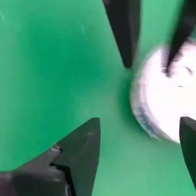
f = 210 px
<question>Of point (130,37) and the tin at (185,97), which sits deeper in the scene?</question>
<answer>The tin at (185,97).</answer>
<question>Of point (84,116) and point (45,158), which sits deeper in the scene?</question>
<answer>Point (84,116).</answer>
<question>Of point (71,185) and point (121,120), which sits deeper in the scene?</question>
<answer>Point (121,120).</answer>
